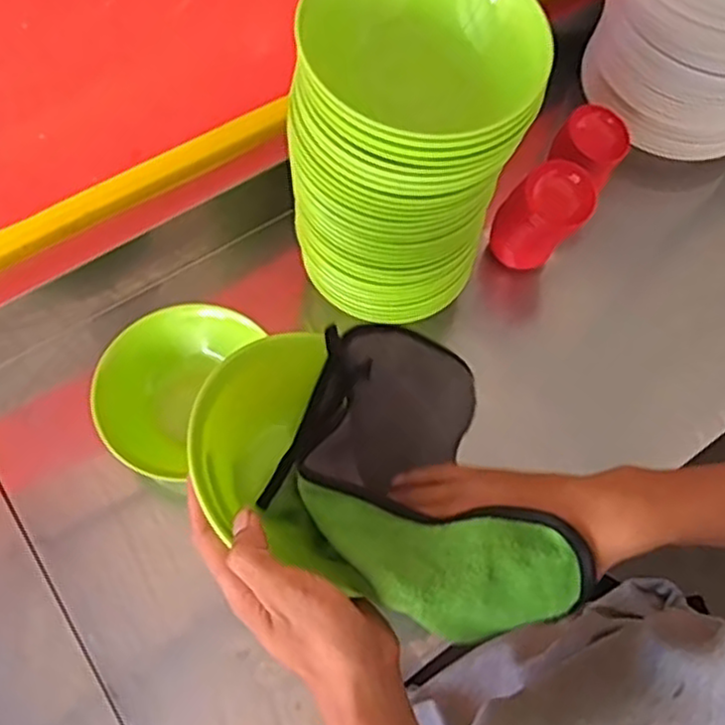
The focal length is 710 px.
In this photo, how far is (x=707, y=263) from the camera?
97.1 centimetres

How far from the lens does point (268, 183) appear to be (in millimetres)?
783

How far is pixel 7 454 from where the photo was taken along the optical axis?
0.690 meters

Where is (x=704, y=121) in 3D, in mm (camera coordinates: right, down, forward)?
(385, -271, 797)

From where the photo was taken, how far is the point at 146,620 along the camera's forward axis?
0.632 meters

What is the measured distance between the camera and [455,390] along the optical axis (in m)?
0.499

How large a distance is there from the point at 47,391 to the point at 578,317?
2.477ft

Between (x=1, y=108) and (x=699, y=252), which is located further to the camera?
(x=699, y=252)

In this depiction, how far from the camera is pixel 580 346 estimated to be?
3.668ft

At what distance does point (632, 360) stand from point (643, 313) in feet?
0.291

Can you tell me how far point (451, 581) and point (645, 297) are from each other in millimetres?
774

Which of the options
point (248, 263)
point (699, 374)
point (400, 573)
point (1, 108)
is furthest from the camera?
point (699, 374)

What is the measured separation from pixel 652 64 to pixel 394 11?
0.405 meters

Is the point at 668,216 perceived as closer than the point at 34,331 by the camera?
No

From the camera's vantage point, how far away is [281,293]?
2.749 feet

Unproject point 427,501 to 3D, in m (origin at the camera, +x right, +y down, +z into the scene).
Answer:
(0.040, 0.085, 0.436)

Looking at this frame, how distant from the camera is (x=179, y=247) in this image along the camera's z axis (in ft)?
2.570

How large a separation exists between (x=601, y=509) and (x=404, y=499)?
0.398 ft

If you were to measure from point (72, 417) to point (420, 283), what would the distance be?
14.76 inches

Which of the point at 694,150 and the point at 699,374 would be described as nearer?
the point at 694,150

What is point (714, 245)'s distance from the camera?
37.61 inches

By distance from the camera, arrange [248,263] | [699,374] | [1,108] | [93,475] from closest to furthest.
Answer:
[1,108] < [93,475] < [248,263] < [699,374]

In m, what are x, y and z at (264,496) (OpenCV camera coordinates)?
(-0.063, 0.086, 0.455)
